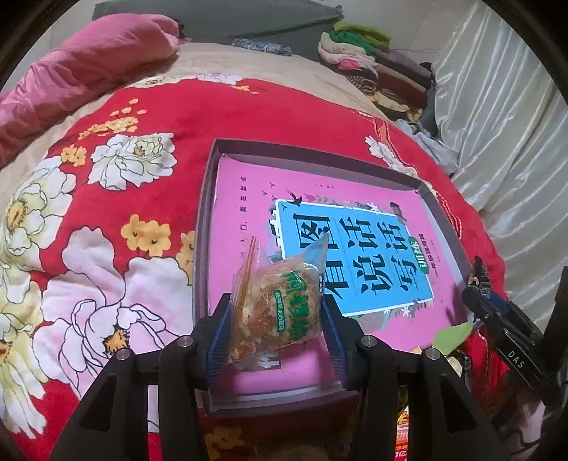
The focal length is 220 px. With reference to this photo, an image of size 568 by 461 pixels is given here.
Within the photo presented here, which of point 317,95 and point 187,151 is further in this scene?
point 317,95

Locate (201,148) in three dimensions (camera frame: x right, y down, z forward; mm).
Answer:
(-89, -108, 223)

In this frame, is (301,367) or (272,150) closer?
(301,367)

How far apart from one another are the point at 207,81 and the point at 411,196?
0.45 m

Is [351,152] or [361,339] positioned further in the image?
[351,152]

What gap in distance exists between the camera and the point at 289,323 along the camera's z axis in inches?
4.01

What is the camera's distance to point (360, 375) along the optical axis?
6.2cm

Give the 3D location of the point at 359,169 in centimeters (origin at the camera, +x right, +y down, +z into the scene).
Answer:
(10.1, -9.4, 25.6)

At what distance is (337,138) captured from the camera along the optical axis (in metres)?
0.34

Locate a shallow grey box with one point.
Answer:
[204, 226]

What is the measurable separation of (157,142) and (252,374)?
23.4 centimetres

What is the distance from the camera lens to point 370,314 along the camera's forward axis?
164mm

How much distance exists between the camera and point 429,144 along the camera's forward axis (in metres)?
1.08

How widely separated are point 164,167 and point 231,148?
0.07 metres

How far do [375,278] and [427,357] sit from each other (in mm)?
130

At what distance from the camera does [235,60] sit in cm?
63.8

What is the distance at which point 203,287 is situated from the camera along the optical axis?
0.13 m

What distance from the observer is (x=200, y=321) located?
0.09 metres
